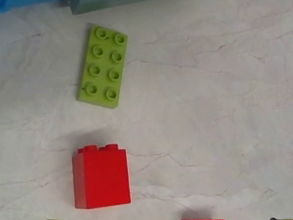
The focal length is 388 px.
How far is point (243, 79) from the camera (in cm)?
38.8
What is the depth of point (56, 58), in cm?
30.3
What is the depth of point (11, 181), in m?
0.267
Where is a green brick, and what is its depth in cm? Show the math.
Position in the image: (103, 65)
Endpoints: (97, 104), (109, 29)
Span in pixels = sqrt((109 - 97)^2 + (104 - 29)^2) = 76 px
Real span: about 6.4 cm
Depth = focal length * real span / span in pixels = 388 * 6.4 / 76 = 32.7 cm
